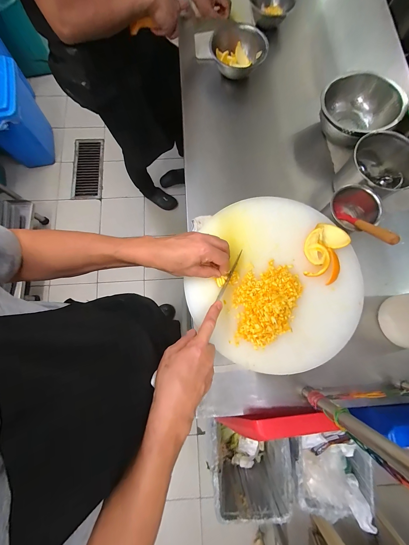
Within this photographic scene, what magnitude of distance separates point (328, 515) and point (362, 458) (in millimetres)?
210

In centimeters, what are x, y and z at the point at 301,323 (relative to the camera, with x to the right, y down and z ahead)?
(19.6, 10.3, 43.2)

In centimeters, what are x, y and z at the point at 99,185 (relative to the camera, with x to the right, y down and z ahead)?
(-76.7, -62.9, 155.1)

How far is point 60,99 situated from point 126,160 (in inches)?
52.63

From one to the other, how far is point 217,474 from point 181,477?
73.8 cm

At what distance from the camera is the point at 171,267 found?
1.181 ft

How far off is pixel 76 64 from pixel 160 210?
958mm

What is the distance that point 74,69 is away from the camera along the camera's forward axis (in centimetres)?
61.5

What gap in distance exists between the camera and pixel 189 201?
129.8 centimetres

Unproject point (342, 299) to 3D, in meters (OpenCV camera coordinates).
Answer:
(0.274, 0.054, 0.423)

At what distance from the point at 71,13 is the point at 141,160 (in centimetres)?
57.2

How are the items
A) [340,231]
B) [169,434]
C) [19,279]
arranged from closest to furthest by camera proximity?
[169,434] → [19,279] → [340,231]

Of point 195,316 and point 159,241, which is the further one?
point 195,316

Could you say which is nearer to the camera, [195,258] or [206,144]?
[195,258]

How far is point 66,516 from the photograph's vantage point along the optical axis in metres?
0.204

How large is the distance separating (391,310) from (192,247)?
1.635 ft

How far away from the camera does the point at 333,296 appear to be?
428 millimetres

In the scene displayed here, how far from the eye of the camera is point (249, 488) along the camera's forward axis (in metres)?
0.797

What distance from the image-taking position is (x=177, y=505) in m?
1.203

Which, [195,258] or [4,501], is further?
[195,258]

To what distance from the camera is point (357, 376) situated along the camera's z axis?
55.4cm

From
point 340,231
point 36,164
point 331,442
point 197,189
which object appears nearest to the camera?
point 340,231

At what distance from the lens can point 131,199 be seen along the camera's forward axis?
5.062 ft
